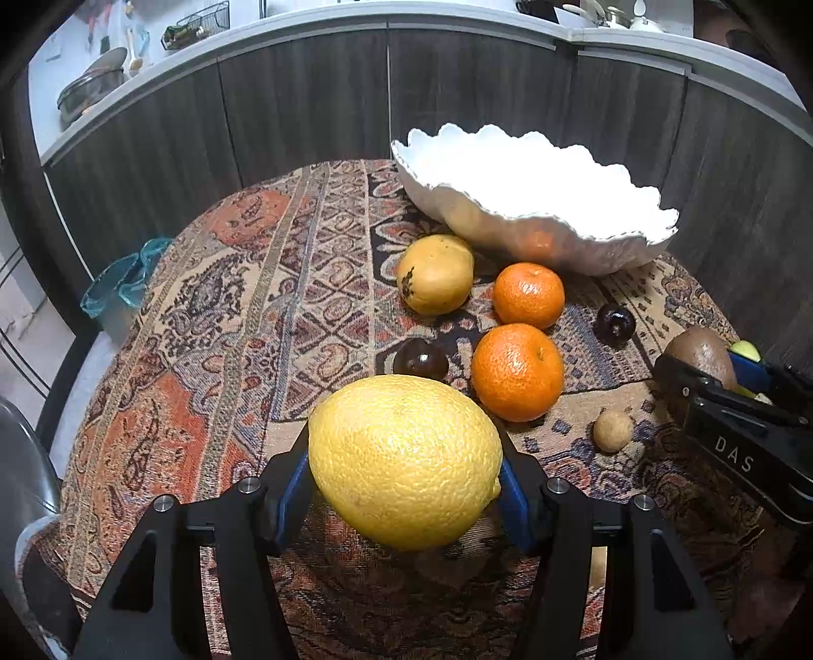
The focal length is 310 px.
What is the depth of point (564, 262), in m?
0.185
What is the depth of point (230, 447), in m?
0.134
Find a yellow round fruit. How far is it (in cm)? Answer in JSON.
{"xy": [436, 269], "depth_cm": 17.6}
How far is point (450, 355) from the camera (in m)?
0.174
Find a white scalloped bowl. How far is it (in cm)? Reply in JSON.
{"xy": [526, 198], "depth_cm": 30.5}
